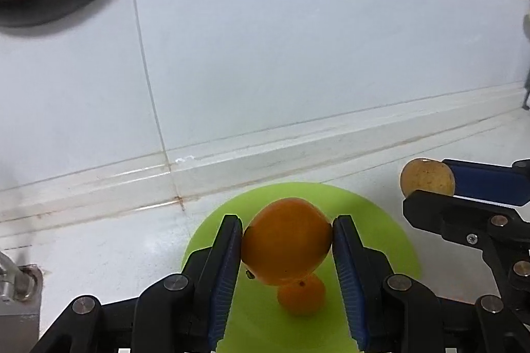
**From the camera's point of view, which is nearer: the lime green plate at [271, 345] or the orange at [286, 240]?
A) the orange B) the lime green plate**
A)

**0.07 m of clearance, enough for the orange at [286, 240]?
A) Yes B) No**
A)

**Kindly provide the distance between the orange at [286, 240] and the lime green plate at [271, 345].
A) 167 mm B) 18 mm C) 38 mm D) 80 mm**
A)

